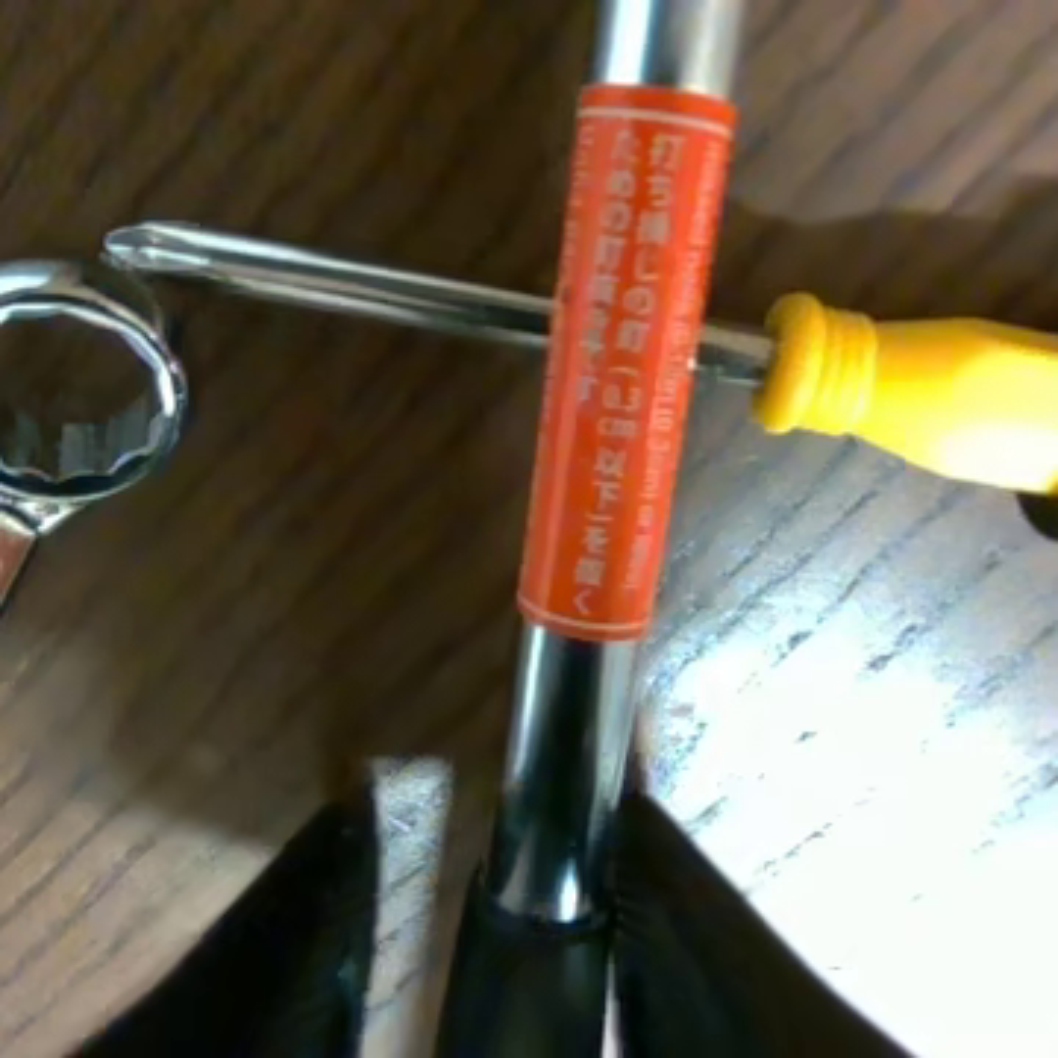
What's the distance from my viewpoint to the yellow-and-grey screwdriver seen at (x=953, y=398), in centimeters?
About 6.6 cm.
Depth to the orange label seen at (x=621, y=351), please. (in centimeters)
About 6.4 cm.
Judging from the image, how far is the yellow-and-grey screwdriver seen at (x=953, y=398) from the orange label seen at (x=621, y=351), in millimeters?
About 23 mm.
